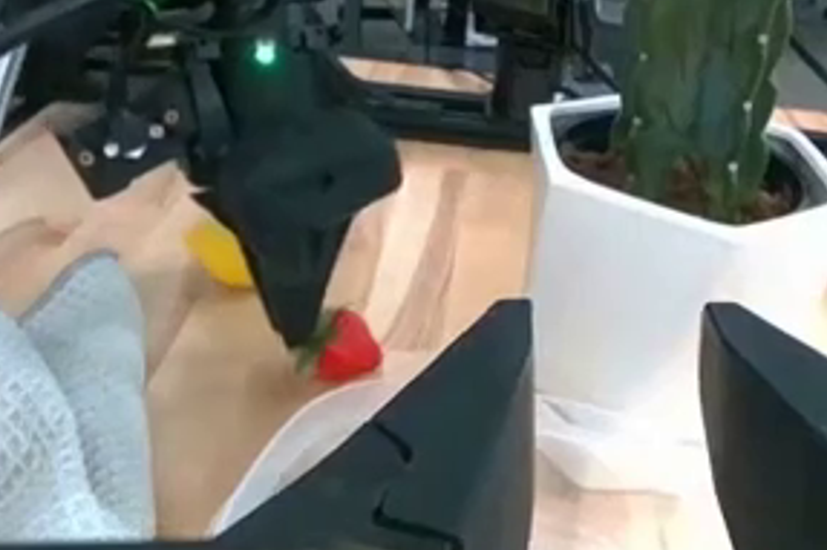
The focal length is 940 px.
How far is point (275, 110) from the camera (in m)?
0.37
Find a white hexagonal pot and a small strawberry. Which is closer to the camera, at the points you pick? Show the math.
White hexagonal pot: at (635, 260), depth ≈ 36.0 cm
Small strawberry: at (341, 355), depth ≈ 44.1 cm
Depths: 36.0 < 44.1
Answer: white hexagonal pot
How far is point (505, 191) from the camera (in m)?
0.67
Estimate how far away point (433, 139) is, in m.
0.74
